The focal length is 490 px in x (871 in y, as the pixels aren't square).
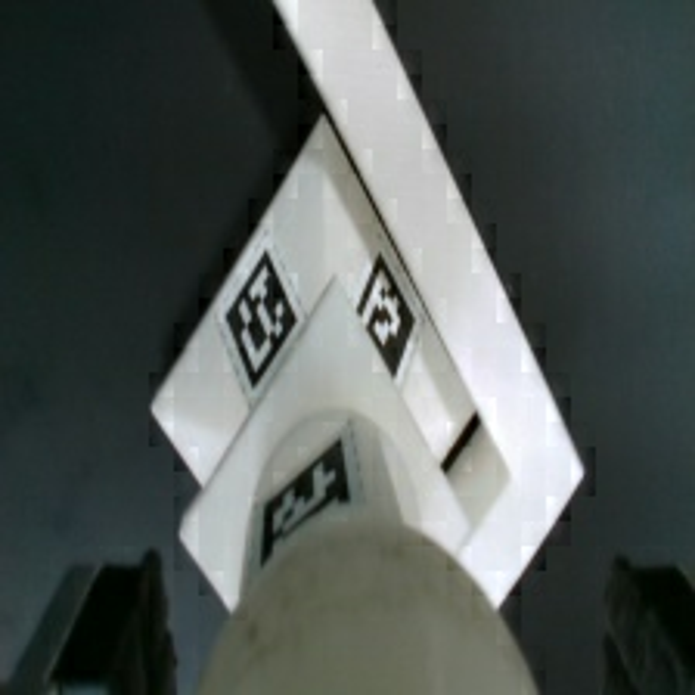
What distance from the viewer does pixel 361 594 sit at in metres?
0.07

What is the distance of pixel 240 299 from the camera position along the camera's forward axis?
0.17m

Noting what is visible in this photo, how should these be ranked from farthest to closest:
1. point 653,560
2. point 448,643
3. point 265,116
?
point 653,560, point 265,116, point 448,643

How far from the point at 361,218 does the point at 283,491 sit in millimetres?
76

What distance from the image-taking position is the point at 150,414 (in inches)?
7.33

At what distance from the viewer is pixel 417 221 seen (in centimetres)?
15.8

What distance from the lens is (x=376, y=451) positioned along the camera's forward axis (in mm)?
116

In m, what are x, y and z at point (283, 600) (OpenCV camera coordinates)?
(-0.009, 0.020, 0.068)

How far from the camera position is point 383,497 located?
0.332 feet

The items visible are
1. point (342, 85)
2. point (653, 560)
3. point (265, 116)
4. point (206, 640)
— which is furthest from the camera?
point (653, 560)

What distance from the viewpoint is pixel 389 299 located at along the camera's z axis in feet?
0.58

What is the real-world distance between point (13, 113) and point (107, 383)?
0.195 ft

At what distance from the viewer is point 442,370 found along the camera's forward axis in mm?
186

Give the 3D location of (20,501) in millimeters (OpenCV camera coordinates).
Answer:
(-125, 34, 184)

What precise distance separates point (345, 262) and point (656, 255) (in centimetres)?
13.2

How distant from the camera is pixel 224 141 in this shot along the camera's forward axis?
0.17 meters

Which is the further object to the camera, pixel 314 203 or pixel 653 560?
pixel 653 560

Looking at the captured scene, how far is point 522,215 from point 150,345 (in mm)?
145

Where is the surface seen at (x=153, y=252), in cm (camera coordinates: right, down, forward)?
(-7.2, -1.8, 17.7)

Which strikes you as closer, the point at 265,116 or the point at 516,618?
the point at 265,116

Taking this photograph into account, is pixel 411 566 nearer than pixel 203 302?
Yes

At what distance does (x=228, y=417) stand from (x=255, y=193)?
47mm

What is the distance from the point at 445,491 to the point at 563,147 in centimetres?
10.2
